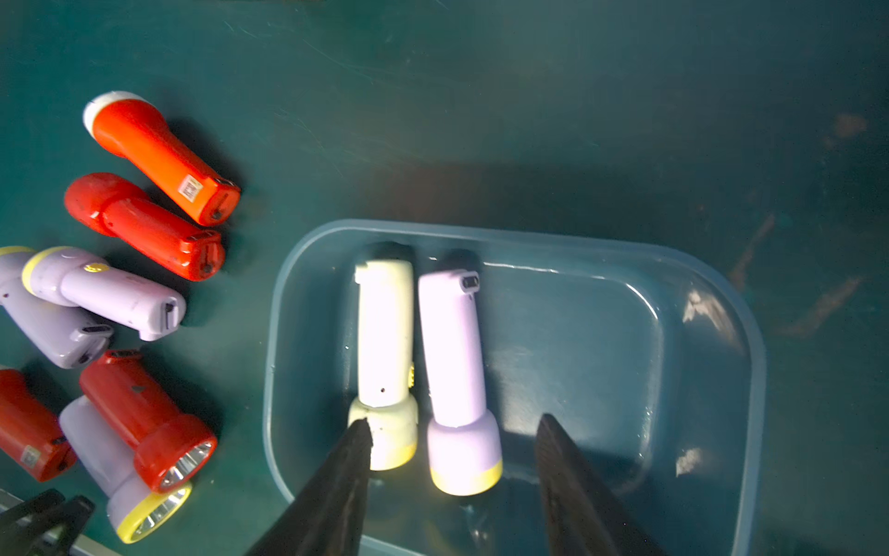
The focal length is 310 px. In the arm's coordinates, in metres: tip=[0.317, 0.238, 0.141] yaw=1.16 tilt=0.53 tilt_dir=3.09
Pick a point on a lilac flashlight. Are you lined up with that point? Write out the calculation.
Lilac flashlight: at (452, 346)
Where the gripper would land: (478, 358)
Offset right in the image ≈ -0.014 m
Offset up in the image ≈ 0.008 m
Image right, in the arm's axes = (cos(yaw), sin(yaw)) = (cos(1.16), sin(1.16)) = (0.399, 0.917)
Image up, in the arm's axes = (-sin(yaw), cos(yaw)) = (-0.917, 0.399)
Move = offset right × image right + offset up × image up = -0.014 × (0.399, 0.917) + 0.008 × (-0.917, 0.399) = (-0.013, -0.010) m
Goal = tip + move = (0.317, 0.238) + (-0.013, -0.010) = (0.304, 0.228) m
Length of the move = √((-0.013)² + (-0.010)²) = 0.016 m
Lined up (within 0.02 m)? 0.016 < 0.02, so yes
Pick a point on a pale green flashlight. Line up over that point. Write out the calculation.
Pale green flashlight: at (387, 337)
Where the gripper would land: (478, 358)
Offset right in the image ≈ -0.057 m
Offset up in the image ≈ 0.011 m
Image right, in the arm's axes = (cos(yaw), sin(yaw)) = (cos(1.16), sin(1.16)) = (0.399, 0.917)
Image up, in the arm's axes = (-sin(yaw), cos(yaw)) = (-0.917, 0.399)
Move = offset right × image right + offset up × image up = -0.057 × (0.399, 0.917) + 0.011 × (-0.917, 0.399) = (-0.033, -0.048) m
Goal = tip + move = (0.317, 0.238) + (-0.033, -0.048) = (0.284, 0.190) m
Length of the move = √((-0.033)² + (-0.048)²) = 0.058 m
Lined up to begin with (within 0.02 m)? 0.058 ≥ 0.02, so no
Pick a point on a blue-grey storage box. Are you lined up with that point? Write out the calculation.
Blue-grey storage box: at (751, 337)
Where the gripper would land: (478, 358)
Offset right in the image ≈ 0.122 m
Offset up in the image ≈ 0.024 m
Image right, in the arm's axes = (cos(yaw), sin(yaw)) = (cos(1.16), sin(1.16)) = (0.399, 0.917)
Image up, in the arm's axes = (-sin(yaw), cos(yaw)) = (-0.917, 0.399)
Move = offset right × image right + offset up × image up = 0.122 × (0.399, 0.917) + 0.024 × (-0.917, 0.399) = (0.027, 0.121) m
Goal = tip + move = (0.317, 0.238) + (0.027, 0.121) = (0.344, 0.359) m
Length of the move = √(0.027² + 0.121²) = 0.124 m
Lined up (within 0.02 m)? 0.124 ≥ 0.02, so no
